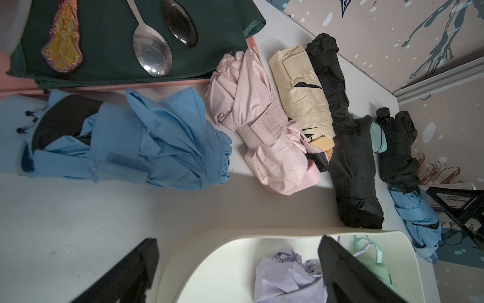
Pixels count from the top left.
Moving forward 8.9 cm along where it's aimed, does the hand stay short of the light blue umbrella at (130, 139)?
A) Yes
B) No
B)
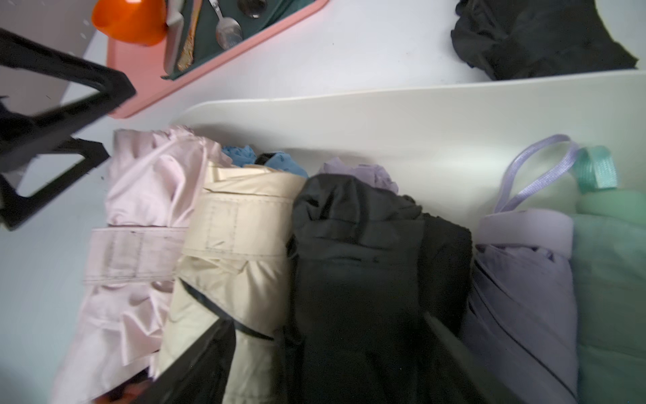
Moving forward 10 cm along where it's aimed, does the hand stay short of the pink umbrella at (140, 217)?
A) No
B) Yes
A)
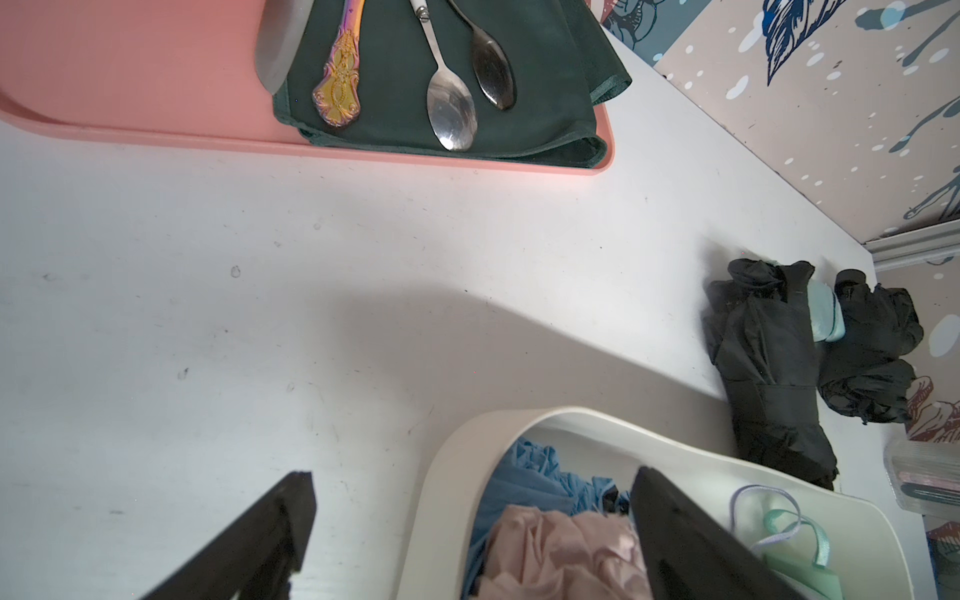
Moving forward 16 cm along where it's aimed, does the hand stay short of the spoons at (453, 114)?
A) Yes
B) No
A)
